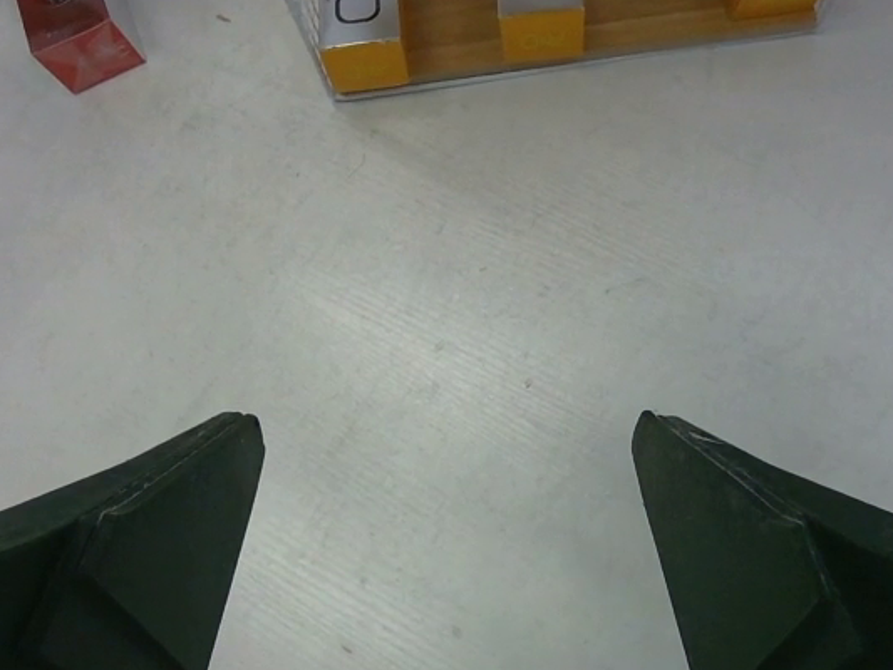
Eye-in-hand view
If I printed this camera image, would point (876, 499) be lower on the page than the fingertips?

Yes

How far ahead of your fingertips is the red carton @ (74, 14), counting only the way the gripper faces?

34.2cm

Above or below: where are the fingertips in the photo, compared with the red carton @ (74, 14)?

Below

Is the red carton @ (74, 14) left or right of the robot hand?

Left

